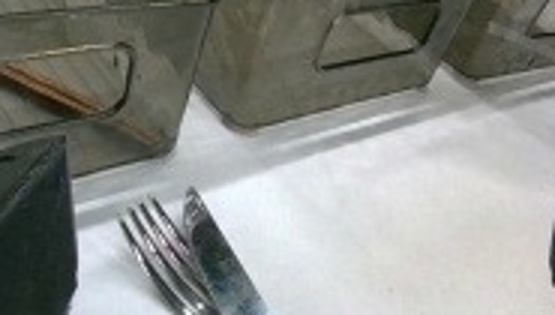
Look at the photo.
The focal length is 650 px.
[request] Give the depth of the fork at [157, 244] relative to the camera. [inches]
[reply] I'd say 9.4in.
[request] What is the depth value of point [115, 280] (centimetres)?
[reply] It's roughly 22.2cm from the lens.
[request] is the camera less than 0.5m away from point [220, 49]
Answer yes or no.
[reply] Yes.
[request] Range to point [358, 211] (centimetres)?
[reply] 28.7cm, roughly.
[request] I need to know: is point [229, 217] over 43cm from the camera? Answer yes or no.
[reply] No.
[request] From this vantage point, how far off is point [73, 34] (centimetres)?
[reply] Maybe 20.2cm.
